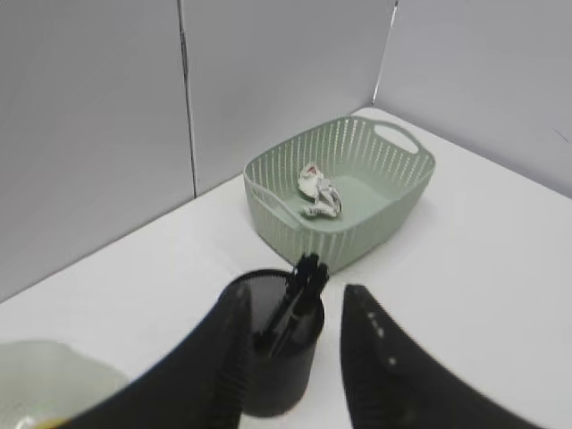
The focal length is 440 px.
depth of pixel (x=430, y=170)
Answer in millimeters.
497 mm or so.
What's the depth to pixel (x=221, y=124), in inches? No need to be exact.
It's 21 in away.
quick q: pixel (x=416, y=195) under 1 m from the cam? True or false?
true
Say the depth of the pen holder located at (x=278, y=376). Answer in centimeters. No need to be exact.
I'd say 31 cm.
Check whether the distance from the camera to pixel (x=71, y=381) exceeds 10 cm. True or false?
true
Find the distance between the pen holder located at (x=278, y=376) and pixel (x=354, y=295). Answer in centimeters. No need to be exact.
Around 22 cm.
